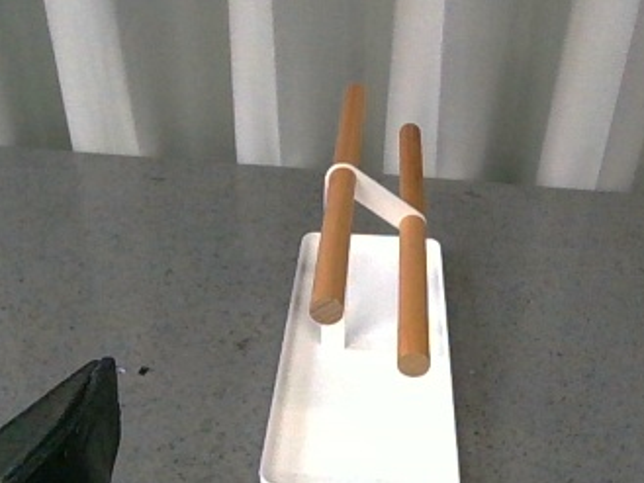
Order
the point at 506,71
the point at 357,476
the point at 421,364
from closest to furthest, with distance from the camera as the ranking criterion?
the point at 421,364, the point at 357,476, the point at 506,71

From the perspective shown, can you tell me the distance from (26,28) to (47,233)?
213 mm

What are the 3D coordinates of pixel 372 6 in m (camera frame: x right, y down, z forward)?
(0.043, -0.197, 0.651)

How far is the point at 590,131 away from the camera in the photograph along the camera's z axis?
670mm

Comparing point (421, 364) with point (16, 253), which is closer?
point (421, 364)

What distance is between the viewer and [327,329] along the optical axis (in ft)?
1.678

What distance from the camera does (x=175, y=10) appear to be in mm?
682

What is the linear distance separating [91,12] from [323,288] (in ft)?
1.395

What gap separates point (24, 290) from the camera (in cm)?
56.3

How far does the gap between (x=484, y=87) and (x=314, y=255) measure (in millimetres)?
214

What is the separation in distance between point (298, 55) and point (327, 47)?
0.096ft

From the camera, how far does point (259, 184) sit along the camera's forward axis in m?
0.709

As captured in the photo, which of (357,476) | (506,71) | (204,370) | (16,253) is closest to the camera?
(357,476)

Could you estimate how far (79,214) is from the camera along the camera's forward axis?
0.656 meters

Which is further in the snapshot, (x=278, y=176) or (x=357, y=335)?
(x=278, y=176)

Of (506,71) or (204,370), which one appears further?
(506,71)

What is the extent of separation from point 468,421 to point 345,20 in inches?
14.34

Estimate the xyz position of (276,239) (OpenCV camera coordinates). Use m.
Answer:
(-0.035, -0.002, 0.630)

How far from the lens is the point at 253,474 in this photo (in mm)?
424

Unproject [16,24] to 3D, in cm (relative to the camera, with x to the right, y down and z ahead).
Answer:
(-27.8, -19.8, 71.9)

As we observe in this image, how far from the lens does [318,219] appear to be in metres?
0.656

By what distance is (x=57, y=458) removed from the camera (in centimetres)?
8.3

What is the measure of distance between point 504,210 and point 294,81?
0.215m
